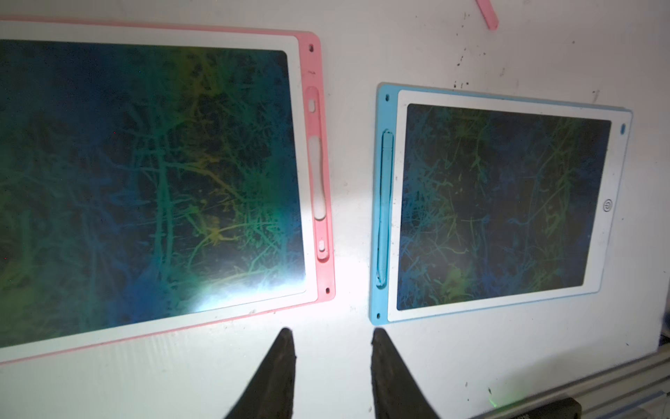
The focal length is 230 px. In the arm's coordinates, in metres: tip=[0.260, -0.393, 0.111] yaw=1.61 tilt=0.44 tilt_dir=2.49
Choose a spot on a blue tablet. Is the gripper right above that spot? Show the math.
Blue tablet: at (508, 203)
Where the gripper would land: (299, 260)
Error right in the image ≈ 0.198 m
Error up in the image ≈ 0.037 m
Image right, in the arm's axes = (cos(yaw), sin(yaw)) = (cos(1.61), sin(1.61)) = (-0.039, 0.999)
Image up, in the arm's axes = (-sin(yaw), cos(yaw)) = (-0.999, -0.039)
Move = error right × image right + error up × image up = 0.198 × (-0.039, 0.999) + 0.037 × (-0.999, -0.039) = (-0.045, 0.196) m
Target = tip + move = (0.260, -0.393) + (-0.045, 0.196) = (0.215, -0.197) m
Length of the move = √((-0.045)² + 0.196²) = 0.201 m
Lined up (within 0.02 m)? 0.201 ≥ 0.02, so no
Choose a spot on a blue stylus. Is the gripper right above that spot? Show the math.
Blue stylus: at (384, 203)
Where the gripper would land: (299, 260)
Error right in the image ≈ 0.071 m
Error up in the image ≈ 0.040 m
Image right, in the arm's axes = (cos(yaw), sin(yaw)) = (cos(1.61), sin(1.61)) = (-0.039, 0.999)
Image up, in the arm's axes = (-sin(yaw), cos(yaw)) = (-0.999, -0.039)
Move = error right × image right + error up × image up = 0.071 × (-0.039, 0.999) + 0.040 × (-0.999, -0.039) = (-0.043, 0.069) m
Target = tip + move = (0.260, -0.393) + (-0.043, 0.069) = (0.217, -0.324) m
Length of the move = √((-0.043)² + 0.069²) = 0.081 m
Lined up (within 0.02 m)? 0.081 ≥ 0.02, so no
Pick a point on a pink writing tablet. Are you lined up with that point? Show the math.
Pink writing tablet: at (318, 72)
Where the gripper would land: (299, 260)
Error right in the image ≈ 0.016 m
Error up in the image ≈ 0.129 m
Image right, in the arm's axes = (cos(yaw), sin(yaw)) = (cos(1.61), sin(1.61)) = (-0.039, 0.999)
Image up, in the arm's axes = (-sin(yaw), cos(yaw)) = (-0.999, -0.039)
Move = error right × image right + error up × image up = 0.016 × (-0.039, 0.999) + 0.129 × (-0.999, -0.039) = (-0.129, 0.011) m
Target = tip + move = (0.260, -0.393) + (-0.129, 0.011) = (0.131, -0.382) m
Length of the move = √((-0.129)² + 0.011²) = 0.129 m
Lined up (within 0.02 m)? 0.129 ≥ 0.02, so no
